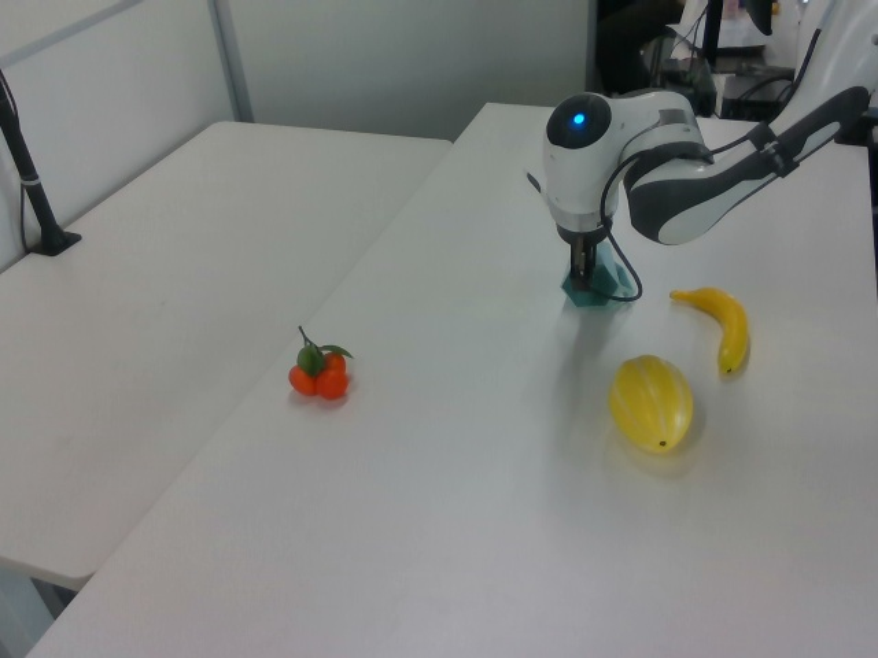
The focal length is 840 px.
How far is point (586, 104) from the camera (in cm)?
90.4
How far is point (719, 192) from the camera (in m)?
0.874
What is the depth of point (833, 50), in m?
0.807
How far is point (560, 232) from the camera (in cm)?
109.5
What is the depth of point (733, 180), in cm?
86.4
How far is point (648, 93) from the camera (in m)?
0.938
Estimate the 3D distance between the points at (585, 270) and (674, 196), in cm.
24.2
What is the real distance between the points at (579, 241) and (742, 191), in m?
0.248
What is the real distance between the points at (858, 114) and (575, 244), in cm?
36.9
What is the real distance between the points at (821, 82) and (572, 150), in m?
0.248
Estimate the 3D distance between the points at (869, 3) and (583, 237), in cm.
40.7
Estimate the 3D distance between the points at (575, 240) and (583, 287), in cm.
9.1
